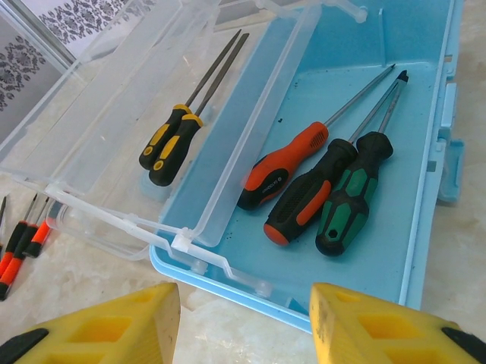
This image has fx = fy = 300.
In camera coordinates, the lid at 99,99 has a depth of 23.2 centimetres.
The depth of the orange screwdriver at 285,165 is 24.7 centimetres.
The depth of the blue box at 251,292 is 15.5 centimetres.
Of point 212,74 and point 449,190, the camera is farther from point 212,74.
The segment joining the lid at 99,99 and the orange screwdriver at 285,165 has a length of 15.6 centimetres.
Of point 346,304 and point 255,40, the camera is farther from point 255,40.
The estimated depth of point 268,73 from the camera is 27.0 centimetres.
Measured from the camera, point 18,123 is 65.8 centimetres away.
